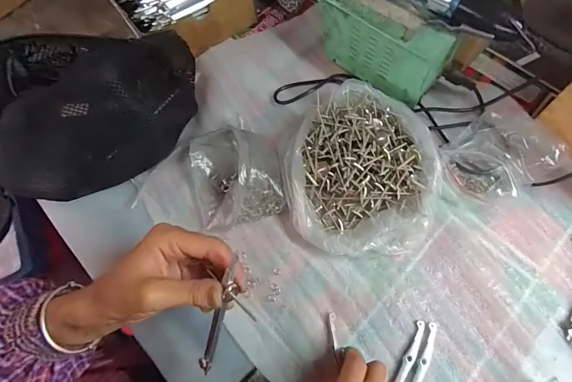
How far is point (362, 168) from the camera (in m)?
0.371
